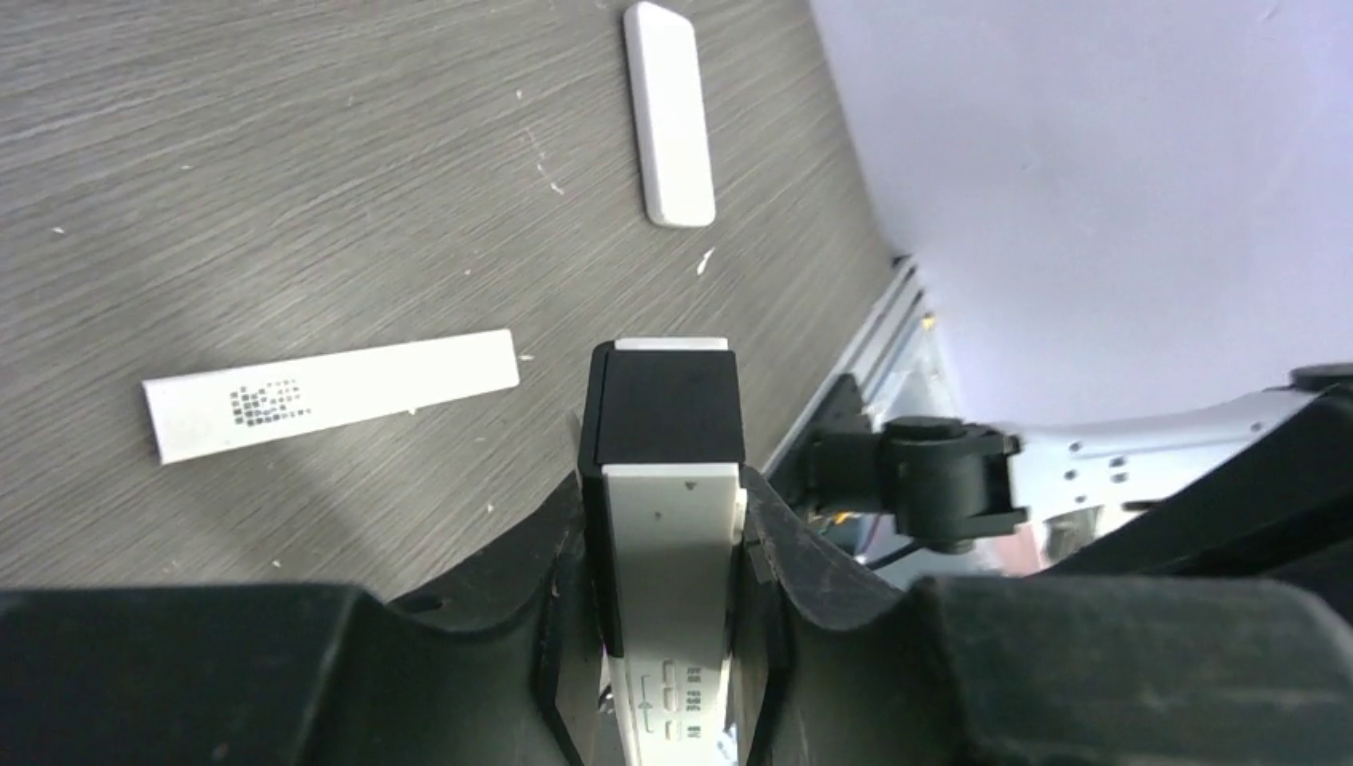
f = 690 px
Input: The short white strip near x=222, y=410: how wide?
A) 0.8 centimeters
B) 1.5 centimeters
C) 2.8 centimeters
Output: C
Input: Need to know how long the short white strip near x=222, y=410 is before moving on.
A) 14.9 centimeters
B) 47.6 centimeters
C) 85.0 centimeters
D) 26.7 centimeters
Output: A
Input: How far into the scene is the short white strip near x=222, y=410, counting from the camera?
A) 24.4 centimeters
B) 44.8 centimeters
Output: A
